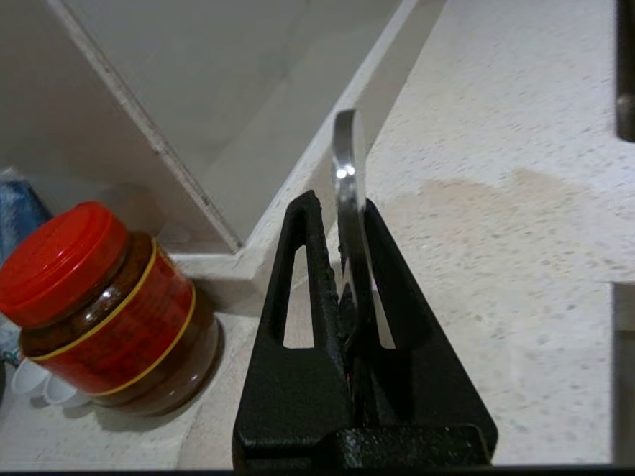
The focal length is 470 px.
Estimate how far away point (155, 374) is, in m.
0.25
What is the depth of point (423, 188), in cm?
33.4
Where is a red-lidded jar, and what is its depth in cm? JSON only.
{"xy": [113, 316], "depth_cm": 22.8}
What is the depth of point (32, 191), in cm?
35.4
